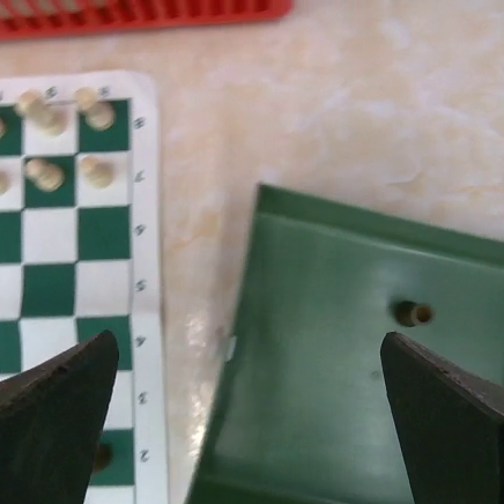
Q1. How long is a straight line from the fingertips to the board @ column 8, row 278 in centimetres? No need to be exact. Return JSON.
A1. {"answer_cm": 23}

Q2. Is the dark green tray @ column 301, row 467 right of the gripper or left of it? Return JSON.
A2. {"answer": "right"}

